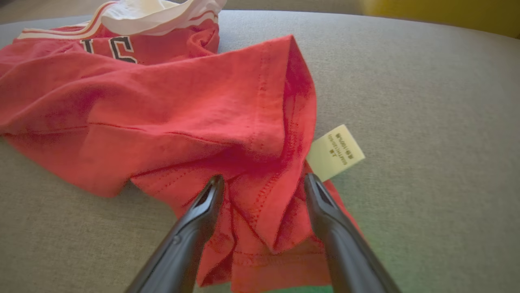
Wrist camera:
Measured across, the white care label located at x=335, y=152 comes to 3 cm.
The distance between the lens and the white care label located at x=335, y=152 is 12 cm.
